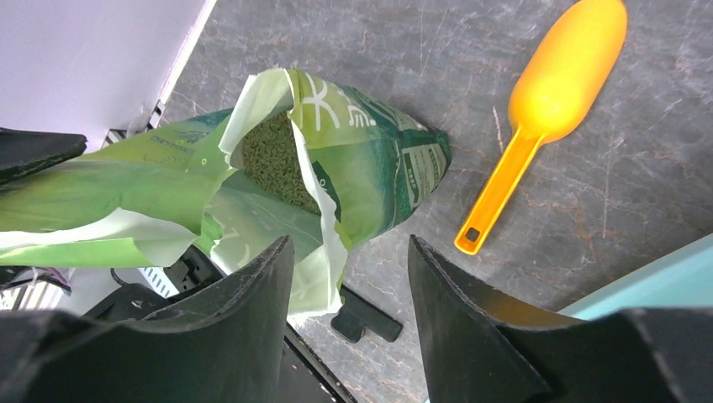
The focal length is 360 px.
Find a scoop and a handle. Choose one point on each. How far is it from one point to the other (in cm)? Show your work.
Scoop: at (565, 73), depth ≈ 27.1 cm
Handle: at (523, 146), depth ≈ 31.0 cm
Gap across the image ≈ 5.1 cm
Depth gap = 31.0 − 27.1 = 3.9 cm
Straight-line distance = √(gap across the image² + depth gap²) = √(5.1² + 3.9²) = 6.4 cm
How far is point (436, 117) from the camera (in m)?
0.35
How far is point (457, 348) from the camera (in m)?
0.08
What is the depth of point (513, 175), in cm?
31.2
